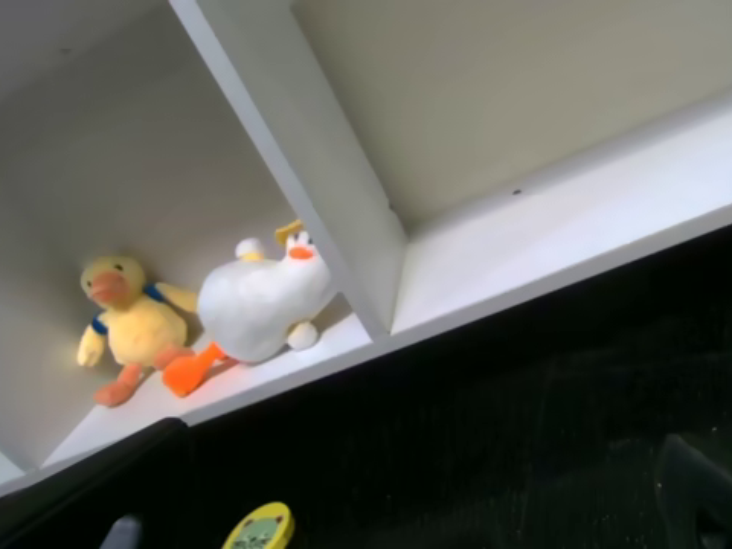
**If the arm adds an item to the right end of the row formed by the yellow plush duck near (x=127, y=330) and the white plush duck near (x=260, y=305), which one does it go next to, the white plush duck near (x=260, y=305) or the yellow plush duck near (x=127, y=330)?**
The white plush duck

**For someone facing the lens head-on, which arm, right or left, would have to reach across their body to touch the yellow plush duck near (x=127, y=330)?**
Left

